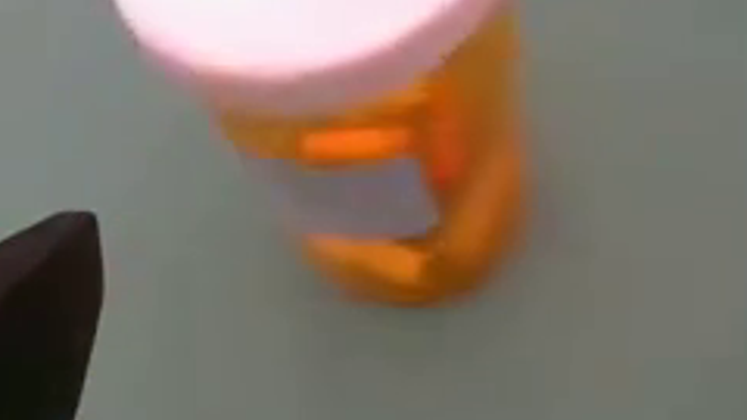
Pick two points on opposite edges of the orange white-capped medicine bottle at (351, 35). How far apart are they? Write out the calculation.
Real size ≈ 4.0 cm
Edges: (139, 38), (512, 33)
Size in pixels = √((512 − 139)² + (38 − 33)²) = 373 px
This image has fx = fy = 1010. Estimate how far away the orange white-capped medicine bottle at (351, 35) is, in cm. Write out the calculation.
Depth = focal length × real size ÷ size in pixels = 1010 × 4.0 ÷ 373 = 10.8 cm
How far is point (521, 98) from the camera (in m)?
0.164
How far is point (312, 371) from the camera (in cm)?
14.6
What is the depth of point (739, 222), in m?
0.144
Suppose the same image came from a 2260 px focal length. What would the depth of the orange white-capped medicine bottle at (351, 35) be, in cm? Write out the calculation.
Depth = focal length × real size ÷ size in pixels = 2260 × 4.0 ÷ 373 = 24.2 cm
